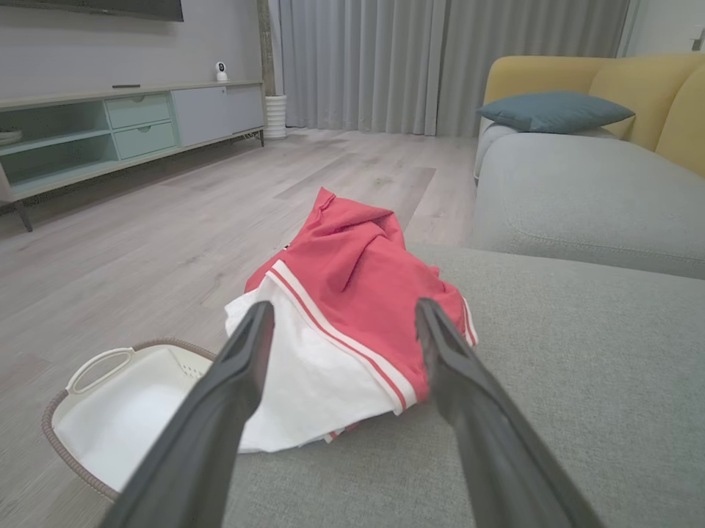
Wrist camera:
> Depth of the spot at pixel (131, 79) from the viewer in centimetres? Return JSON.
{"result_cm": 220.5}
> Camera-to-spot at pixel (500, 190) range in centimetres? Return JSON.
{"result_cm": 88.9}
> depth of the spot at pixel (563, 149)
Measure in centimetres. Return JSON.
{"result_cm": 116.5}
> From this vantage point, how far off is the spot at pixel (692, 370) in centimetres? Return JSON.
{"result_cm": 27.6}
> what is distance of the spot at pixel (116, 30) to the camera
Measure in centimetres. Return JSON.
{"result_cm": 205.0}
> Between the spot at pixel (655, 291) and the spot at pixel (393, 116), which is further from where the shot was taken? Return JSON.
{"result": "spot at pixel (393, 116)"}
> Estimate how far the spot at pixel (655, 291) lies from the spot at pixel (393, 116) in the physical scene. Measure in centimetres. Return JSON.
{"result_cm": 366.5}
